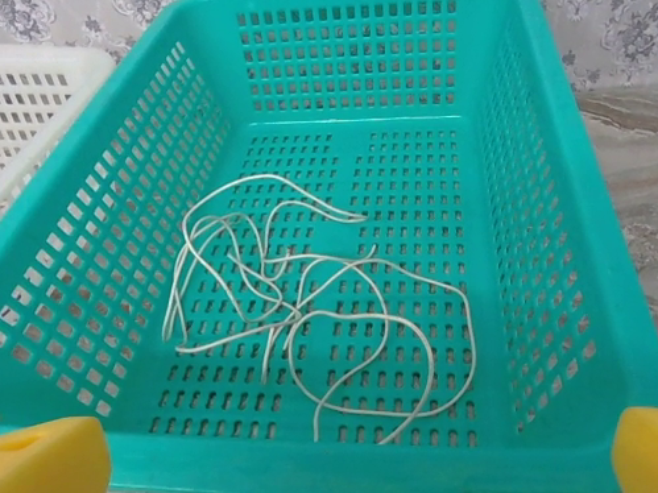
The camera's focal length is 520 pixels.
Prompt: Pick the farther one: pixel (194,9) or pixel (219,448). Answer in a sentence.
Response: Between pixel (194,9) and pixel (219,448), the object deeper in the scene is pixel (194,9).

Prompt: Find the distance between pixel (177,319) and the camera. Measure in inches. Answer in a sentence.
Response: Measured from the camera, pixel (177,319) is 12.3 inches away.

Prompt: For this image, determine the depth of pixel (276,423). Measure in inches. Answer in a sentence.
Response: In this image, the depth of pixel (276,423) is roughly 10.3 inches.

